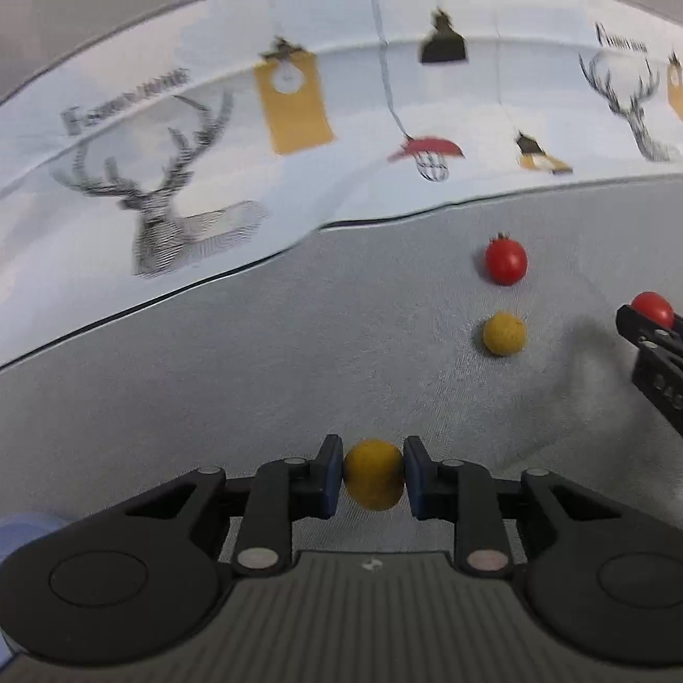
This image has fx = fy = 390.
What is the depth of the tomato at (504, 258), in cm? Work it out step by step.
True span ≈ 3.3 cm
Opposite edges: (492, 239), (519, 280)
Span in the image = √((519 − 492)² + (280 − 239)²) = 49 px
Distance from the camera = focal length × true span ÷ span in the image = 390 × 3.3 ÷ 49 = 26.3 cm
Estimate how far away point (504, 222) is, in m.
0.293
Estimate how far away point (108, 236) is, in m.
0.294
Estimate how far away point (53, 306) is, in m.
0.257
